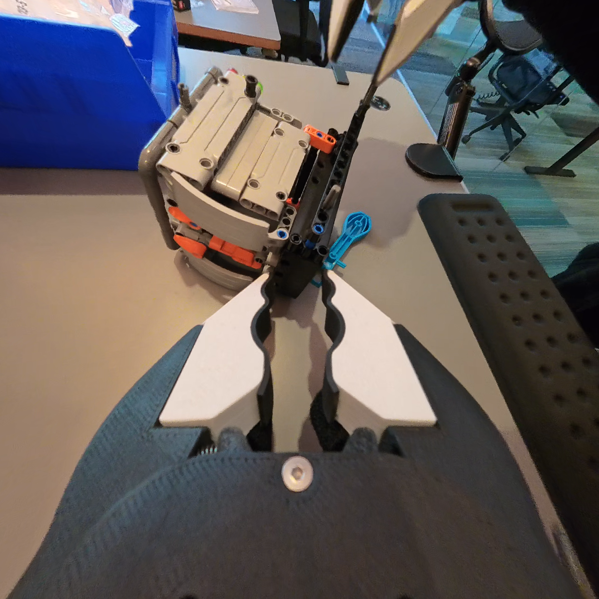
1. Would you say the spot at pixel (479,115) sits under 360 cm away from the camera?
Yes
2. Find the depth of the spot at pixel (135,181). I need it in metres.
Around 0.228 m
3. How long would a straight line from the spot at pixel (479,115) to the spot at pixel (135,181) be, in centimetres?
Around 345.9 cm
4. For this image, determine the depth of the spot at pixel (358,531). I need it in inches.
Around 1.7 in
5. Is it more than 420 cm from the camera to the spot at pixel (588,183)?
No
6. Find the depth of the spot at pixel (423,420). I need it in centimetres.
Around 6.2 cm
